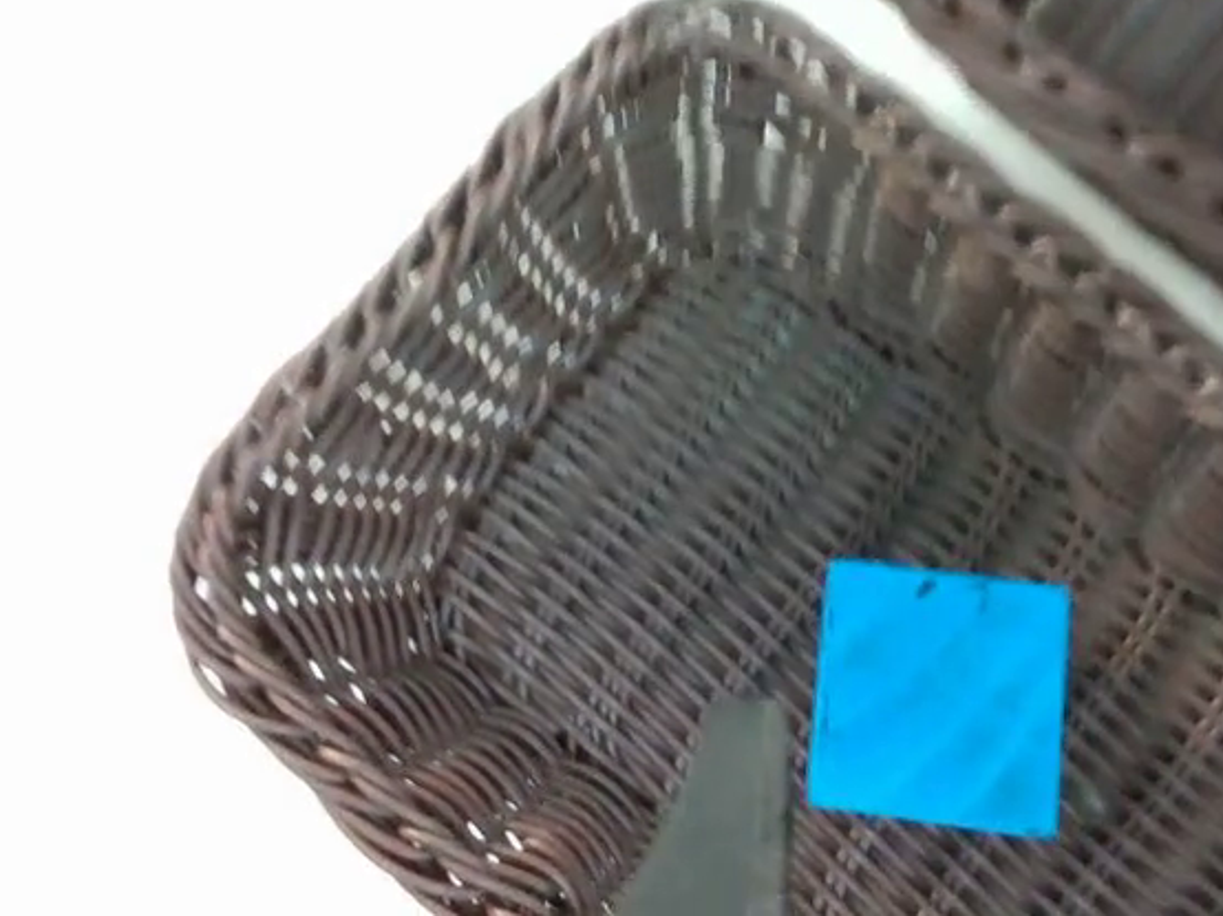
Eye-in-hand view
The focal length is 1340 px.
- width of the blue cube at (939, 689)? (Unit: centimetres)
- 4.8 centimetres.
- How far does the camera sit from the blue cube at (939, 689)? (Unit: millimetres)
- 270 millimetres.
